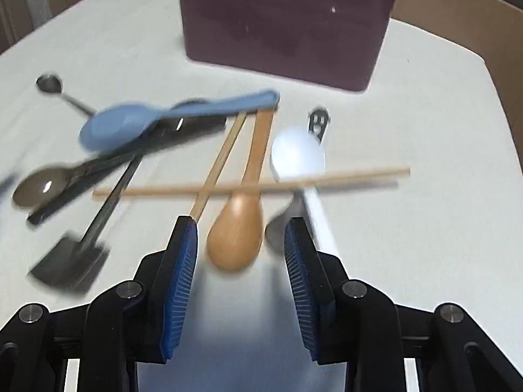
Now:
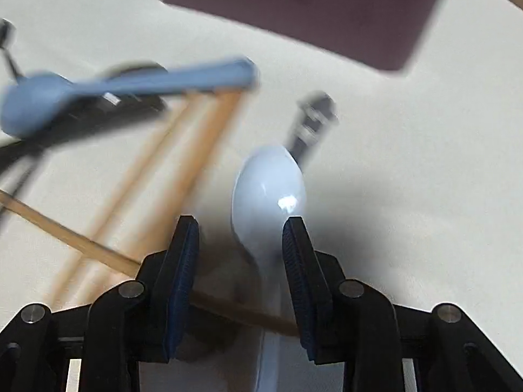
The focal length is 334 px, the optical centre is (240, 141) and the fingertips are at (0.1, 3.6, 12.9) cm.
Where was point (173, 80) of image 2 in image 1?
[228, 105]
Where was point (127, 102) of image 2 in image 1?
[197, 121]
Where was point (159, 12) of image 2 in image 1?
[190, 66]
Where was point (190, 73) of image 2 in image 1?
[239, 100]
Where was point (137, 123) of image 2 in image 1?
[204, 135]
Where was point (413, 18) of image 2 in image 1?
[367, 55]
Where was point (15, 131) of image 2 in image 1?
[108, 147]
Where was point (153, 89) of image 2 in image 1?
[217, 111]
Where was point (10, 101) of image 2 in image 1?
[101, 125]
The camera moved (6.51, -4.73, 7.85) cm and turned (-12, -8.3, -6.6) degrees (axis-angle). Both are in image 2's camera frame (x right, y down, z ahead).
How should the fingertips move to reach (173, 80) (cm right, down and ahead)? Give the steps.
Match in image 1: (228, 105)
Lens distortion: small
Without the rotation = (228, 105) rotated by (12, 8.3, 6.6) degrees = (286, 33)
Shift in x = 286 - 173 = 113 px
Pixels from centre = 286 - 240 = 46 px
Depth = (focal length * move right - pixels from centre * move ahead) / shift = (334 * 6.51 - 46 * 7.85) / 113 = (2174.34 - 361.1) / 113 = 1813.24 / 113 = 16.0 cm
Right of the camera = (x - centre x) * depth / focal length = (173 - 240) * 16.0 / 334 = -3.2 cm
Down from the camera = (y - centre y) * depth / focal length = (80 - 141) * 16.0 / 334 = -2.9 cm
Offset = (right, down, depth) - fingertips = (-3.2, -2.9, 16.0) - (0.1, 3.6, 12.9) = (-3.3, -6.5, 3.1) cm
Would closing now pinch that exact spot? no
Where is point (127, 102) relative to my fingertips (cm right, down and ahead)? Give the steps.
Match in image 1: (197, 121)
Lens distortion: small
Without the rotation = (197, 121) rotated by (12, 8.3, 6.6) degrees = (252, 47)
Shift in x = 252 - 127 = 125 px
Pixels from centre = 252 - 240 = 12 px
Depth = (focal length * move right - pixels from centre * move ahead) / shift = (334 * 6.51 - 12 * 7.85) / 125 = (2174.34 - 94.2) / 125 = 2080.14 / 125 = 16.6 cm
Right of the camera: about -5.8 cm
Down from the camera: about -2.0 cm
Offset = (right, down, depth) - fingertips = (-5.8, -2.0, 16.6) - (0.1, 3.6, 12.9) = (-5.9, -5.6, 3.7) cm
Would closing now pinch that exact spot? no
